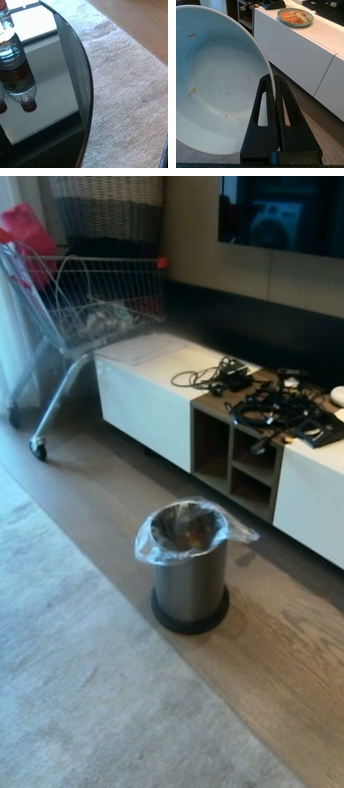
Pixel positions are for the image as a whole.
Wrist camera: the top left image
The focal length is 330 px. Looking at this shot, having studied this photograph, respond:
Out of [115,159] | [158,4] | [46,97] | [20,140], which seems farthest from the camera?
[158,4]

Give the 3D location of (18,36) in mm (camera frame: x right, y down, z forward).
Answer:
(-118, -88, 689)

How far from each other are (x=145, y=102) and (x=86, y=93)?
609 millimetres

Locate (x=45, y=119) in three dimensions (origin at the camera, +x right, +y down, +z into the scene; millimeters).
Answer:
(-53, 53, 511)

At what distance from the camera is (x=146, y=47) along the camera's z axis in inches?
53.67

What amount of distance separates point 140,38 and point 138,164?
0.649m

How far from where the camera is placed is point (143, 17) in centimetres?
152.7

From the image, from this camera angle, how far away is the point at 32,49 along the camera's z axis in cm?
64.6

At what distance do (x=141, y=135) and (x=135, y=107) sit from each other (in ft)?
0.420

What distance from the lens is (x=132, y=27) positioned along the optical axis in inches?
58.30

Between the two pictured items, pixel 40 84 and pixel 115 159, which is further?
pixel 115 159

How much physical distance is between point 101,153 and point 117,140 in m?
0.066

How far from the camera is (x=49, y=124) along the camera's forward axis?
50.3 centimetres

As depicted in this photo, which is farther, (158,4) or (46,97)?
(158,4)

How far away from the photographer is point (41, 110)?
0.527m

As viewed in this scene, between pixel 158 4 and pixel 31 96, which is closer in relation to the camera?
pixel 31 96

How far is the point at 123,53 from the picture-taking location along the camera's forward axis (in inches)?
52.41

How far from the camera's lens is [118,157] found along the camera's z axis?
96.3cm

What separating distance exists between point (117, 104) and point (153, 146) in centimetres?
21.6

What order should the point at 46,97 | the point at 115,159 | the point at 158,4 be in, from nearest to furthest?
the point at 46,97 < the point at 115,159 < the point at 158,4

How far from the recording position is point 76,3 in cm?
166.7

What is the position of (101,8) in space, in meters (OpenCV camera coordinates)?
(0.090, -0.361, 1.629)

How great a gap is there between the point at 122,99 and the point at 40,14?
506 millimetres
